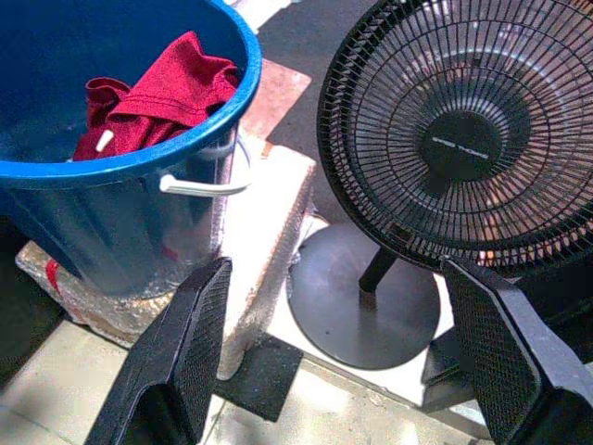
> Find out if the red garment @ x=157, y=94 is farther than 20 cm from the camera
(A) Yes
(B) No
A
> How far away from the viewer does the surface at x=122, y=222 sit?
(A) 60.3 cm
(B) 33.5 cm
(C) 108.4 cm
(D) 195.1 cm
B
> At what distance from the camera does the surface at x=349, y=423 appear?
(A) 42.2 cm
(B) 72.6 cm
B
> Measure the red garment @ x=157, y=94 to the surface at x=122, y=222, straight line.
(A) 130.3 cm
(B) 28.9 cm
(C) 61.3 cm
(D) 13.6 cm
D
